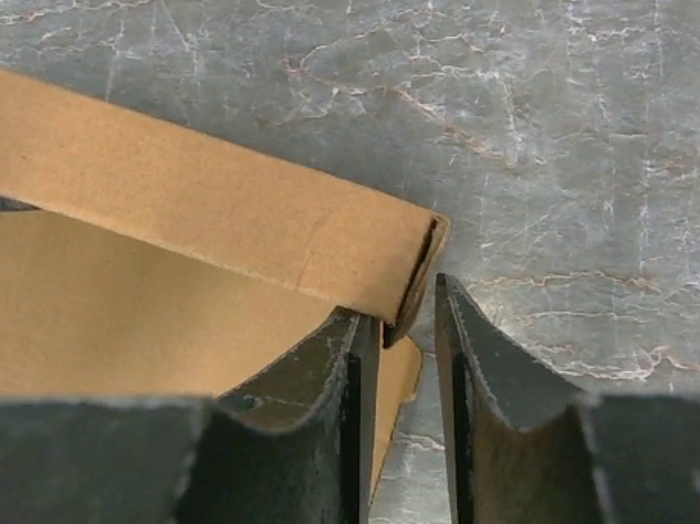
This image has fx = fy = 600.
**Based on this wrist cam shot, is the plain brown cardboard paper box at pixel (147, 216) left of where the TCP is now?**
yes

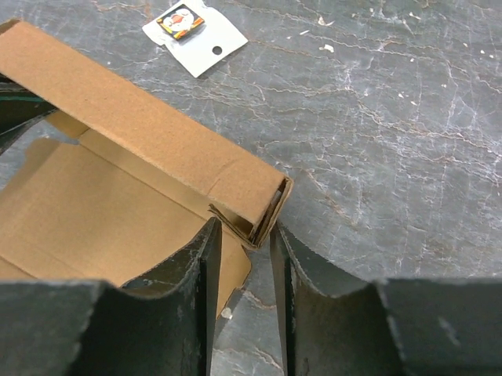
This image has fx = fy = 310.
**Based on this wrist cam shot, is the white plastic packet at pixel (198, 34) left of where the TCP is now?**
yes

